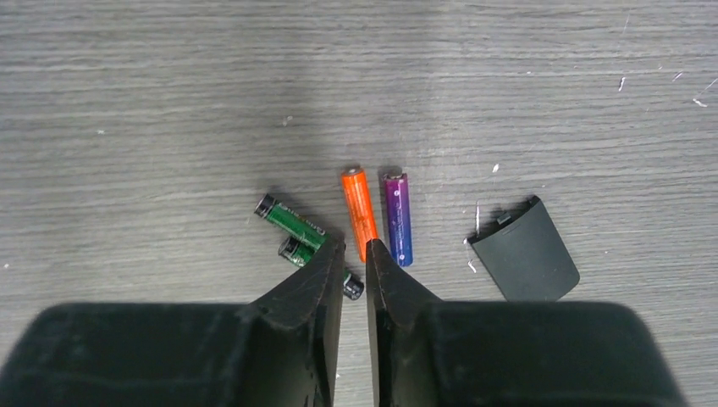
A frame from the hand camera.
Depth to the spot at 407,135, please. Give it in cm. 15.6 cm
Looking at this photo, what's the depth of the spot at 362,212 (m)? 0.158 m
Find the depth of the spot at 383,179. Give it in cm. 16.2 cm
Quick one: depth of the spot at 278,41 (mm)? 138 mm
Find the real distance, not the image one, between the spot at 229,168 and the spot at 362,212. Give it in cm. 5.9 cm
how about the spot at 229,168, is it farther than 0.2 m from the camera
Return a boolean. false
